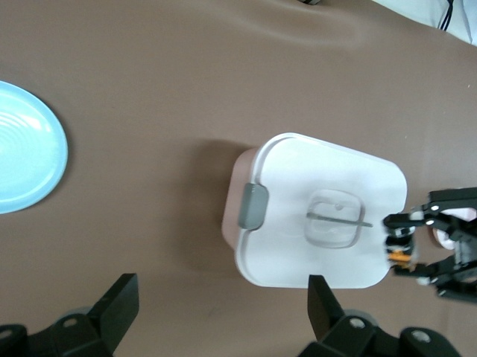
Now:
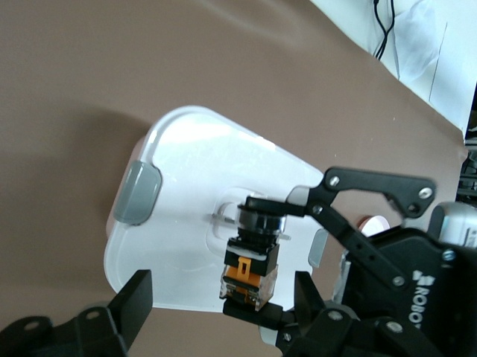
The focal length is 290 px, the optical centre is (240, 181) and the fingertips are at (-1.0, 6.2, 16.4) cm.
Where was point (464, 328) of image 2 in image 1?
out of view
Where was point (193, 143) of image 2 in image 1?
[287, 162]
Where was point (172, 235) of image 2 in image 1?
[279, 233]
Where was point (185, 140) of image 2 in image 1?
[282, 161]
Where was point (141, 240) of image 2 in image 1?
[259, 240]
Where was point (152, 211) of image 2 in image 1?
[264, 218]
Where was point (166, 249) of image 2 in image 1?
[277, 244]
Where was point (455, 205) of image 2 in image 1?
out of view
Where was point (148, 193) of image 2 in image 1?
[260, 206]
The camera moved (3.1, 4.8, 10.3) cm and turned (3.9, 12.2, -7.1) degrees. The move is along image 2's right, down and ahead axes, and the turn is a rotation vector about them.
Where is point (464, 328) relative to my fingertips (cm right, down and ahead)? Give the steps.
Same point in image 1: out of view, so can't triangulate
Depth ≈ 17.6 cm
Right of the camera = (x - centre x) * depth / focal length = (464 - 240) * 17.6 / 290 = 13.6 cm
Down from the camera = (y - centre y) * depth / focal length = (328 - 181) * 17.6 / 290 = 8.9 cm
Offset = (right, down, depth) - fingertips = (13.6, 8.9, 17.6) - (-1.0, 6.2, 16.4) = (14.6, 2.7, 1.2) cm
Between the fingers? no
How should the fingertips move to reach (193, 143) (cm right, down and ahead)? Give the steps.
Same point in image 1: (287, 162)
Lens distortion: small
With the camera's turn undone = (287, 162) rotated by (-3.9, -12.2, 7.1) degrees = (226, 184)
Disparity in y = 184 - 143 = 41 px
Pixels from centre = 184 - 181 = 3 px
Depth = (focal length * move down - pixels from centre * move ahead) / disparity = (290 * 4.8 - 3 * 10.3) / 41 = (1392 - 30.9) / 41 = 1361.1 / 41 = 33.2 cm
Right of the camera = (x - centre x) * depth / focal length = (193 - 240) * 33.2 / 290 = -5.4 cm
Down from the camera = (y - centre y) * depth / focal length = (143 - 181) * 33.2 / 290 = -4.4 cm
Offset = (right, down, depth) - fingertips = (-5.4, -4.4, 33.2) - (-1.0, 6.2, 16.4) = (-4.4, -10.6, 16.8) cm
Between the fingers? no
